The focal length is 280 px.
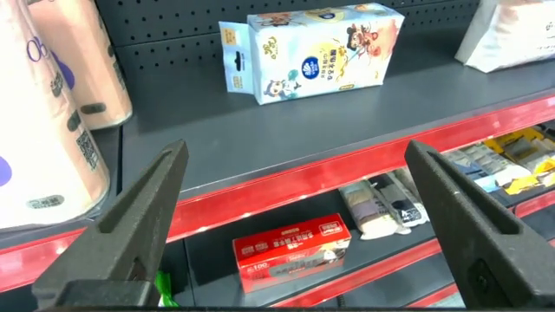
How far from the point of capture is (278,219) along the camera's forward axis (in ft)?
2.537

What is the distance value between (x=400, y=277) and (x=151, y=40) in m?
1.063

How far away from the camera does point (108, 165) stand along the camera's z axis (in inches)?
13.19

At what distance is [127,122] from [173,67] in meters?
0.159

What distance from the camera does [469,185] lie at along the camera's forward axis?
0.095 metres

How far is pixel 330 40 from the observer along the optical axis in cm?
37.5

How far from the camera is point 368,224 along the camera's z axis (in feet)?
2.338

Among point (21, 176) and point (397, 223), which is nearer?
point (21, 176)

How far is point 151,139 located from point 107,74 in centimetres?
9.6

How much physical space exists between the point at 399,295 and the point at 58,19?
113.9 cm

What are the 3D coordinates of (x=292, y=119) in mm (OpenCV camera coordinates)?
(24, -56, 390)

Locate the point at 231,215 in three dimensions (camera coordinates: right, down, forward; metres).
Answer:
(-0.049, 0.061, 0.315)

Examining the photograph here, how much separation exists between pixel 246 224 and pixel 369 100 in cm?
48.3

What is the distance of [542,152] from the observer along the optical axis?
33.93 inches

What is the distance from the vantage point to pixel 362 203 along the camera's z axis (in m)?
0.760

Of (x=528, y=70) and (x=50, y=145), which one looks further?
(x=528, y=70)

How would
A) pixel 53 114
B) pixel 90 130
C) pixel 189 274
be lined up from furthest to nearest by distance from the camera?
pixel 189 274 → pixel 90 130 → pixel 53 114

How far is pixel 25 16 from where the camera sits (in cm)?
20.1

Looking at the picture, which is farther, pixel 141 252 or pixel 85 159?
pixel 85 159

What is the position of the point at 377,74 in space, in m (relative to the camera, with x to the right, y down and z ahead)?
(0.156, -0.130, 0.435)

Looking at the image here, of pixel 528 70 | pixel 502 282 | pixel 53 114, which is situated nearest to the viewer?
pixel 502 282

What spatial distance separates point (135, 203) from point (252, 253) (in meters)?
0.504

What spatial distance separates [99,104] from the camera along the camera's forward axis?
14.34 inches
